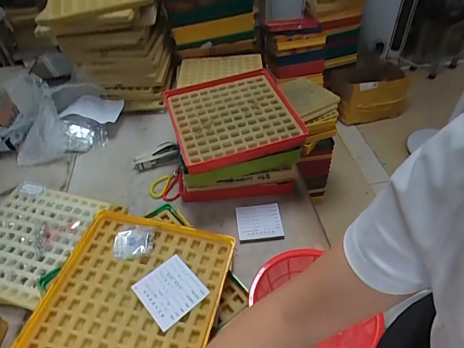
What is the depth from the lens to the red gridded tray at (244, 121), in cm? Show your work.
Edge pixels: (175, 135), (292, 105)
Actual span across the line of sight ~ 28.5 cm
Span in the image = sqrt((292 - 175)**2 + (135 - 105)**2) = 121 px
Focal length ~ 350 px
Distance from the camera = focal length * actual span / span in the image = 350 * 28.5 / 121 = 82.4 cm
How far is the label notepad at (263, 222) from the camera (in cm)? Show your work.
Edge pixels: (236, 225), (281, 220)
Actual span across the line of sight ~ 9.9 cm
Span in the image = sqrt((281 - 236)**2 + (225 - 220)**2) = 45 px
Distance from the camera = focal length * actual span / span in the image = 350 * 9.9 / 45 = 77.0 cm
